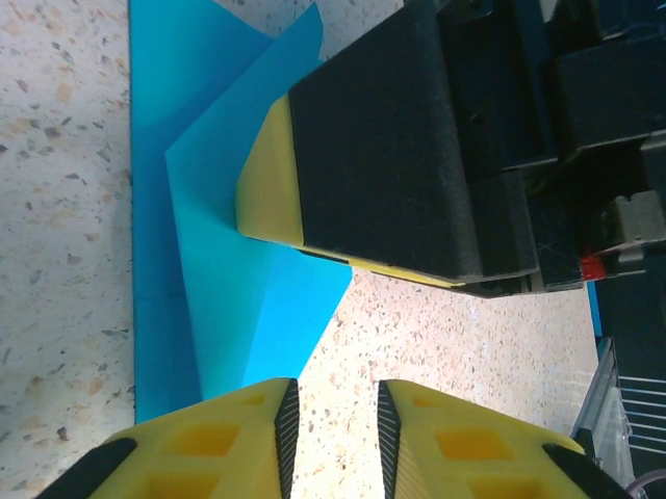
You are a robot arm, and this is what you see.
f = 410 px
How much higher or lower than the tool line is the blue paper at column 193, row 49, as seen by the wrist camera, in cm? -> Up by 7.1 cm.
What's the along-axis gap between the gripper tips and the blue paper at column 193, row 49, in cm? -> 8.1 cm.
With a tolerance of 2 cm, is the gripper pointed at the blue sheet at column 234, row 309? -> No.
Please say whether the blue paper at column 193, row 49 lies to the right of the robot's hand. -> No.
